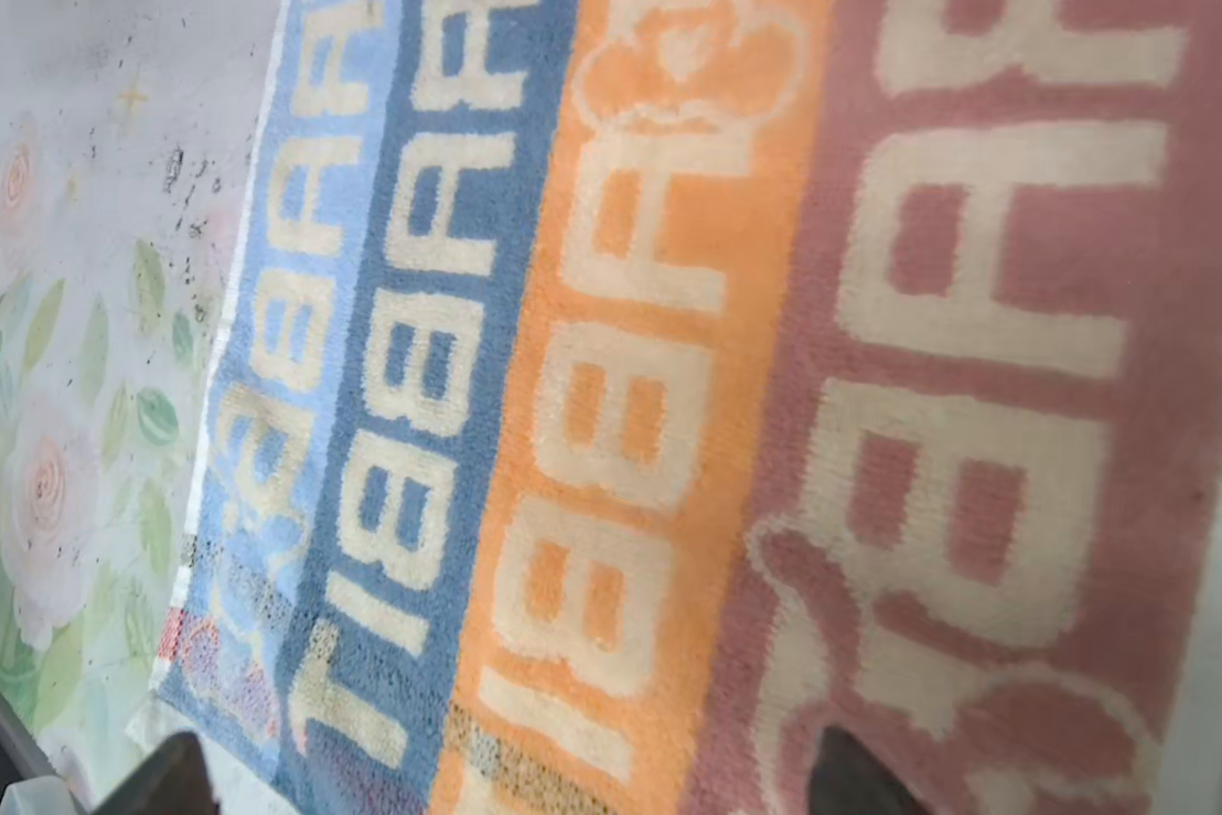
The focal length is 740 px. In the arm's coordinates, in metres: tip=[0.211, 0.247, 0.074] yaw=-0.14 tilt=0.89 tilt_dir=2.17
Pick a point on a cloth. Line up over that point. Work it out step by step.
Cloth: at (826, 23)
Going straight down, the gripper lands at: (713, 667)
Offset right in the image: about 0.028 m
Offset up in the image: about 0.115 m
Image right, in the arm's axes = (cos(yaw), sin(yaw)) = (cos(-0.14), sin(-0.14)) = (0.990, -0.140)
Image up, in the arm's axes = (-sin(yaw), cos(yaw)) = (0.140, 0.990)
Move = offset right * image right + offset up * image up = 0.028 * (0.990, -0.140) + 0.115 * (0.140, 0.990) = (0.044, 0.110) m
Goal = tip + move = (0.211, 0.247) + (0.044, 0.110) = (0.255, 0.357) m
Distance to move = sqrt(0.044^2 + 0.110^2) = 0.118 m
Lined up to begin with (within 0.02 m)? 0.118 >= 0.02, so no
